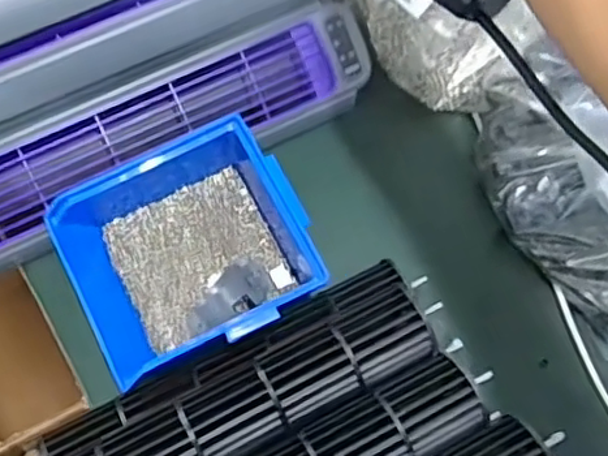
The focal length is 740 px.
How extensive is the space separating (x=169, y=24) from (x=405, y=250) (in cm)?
21.0

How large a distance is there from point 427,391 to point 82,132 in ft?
0.82

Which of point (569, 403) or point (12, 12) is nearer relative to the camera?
point (12, 12)

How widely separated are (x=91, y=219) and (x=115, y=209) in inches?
0.66

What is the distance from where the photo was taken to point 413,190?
1.651 ft

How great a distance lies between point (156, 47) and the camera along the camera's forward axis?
447 mm

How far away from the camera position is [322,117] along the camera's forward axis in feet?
1.64

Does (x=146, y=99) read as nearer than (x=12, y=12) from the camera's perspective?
No

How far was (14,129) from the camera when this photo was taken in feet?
1.40

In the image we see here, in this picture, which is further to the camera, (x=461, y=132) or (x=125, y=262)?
(x=461, y=132)

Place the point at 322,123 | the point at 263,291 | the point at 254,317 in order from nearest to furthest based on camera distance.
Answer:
the point at 254,317 < the point at 263,291 < the point at 322,123

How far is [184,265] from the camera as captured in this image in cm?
45.4

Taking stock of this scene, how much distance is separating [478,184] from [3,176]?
0.30 metres

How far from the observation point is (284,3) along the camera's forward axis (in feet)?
1.53

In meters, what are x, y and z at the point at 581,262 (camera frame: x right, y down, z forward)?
(0.171, 0.021, 0.462)

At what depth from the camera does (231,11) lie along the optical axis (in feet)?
1.50

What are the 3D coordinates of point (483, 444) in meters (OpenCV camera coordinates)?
(0.091, 0.110, 0.379)

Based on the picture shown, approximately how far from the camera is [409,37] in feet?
1.57

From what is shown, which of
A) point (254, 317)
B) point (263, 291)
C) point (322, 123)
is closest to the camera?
point (254, 317)

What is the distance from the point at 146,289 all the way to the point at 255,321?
0.09m

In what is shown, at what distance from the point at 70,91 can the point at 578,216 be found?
0.32 m

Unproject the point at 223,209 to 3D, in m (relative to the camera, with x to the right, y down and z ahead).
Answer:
(-0.051, -0.012, 0.467)

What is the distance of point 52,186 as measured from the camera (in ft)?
1.47
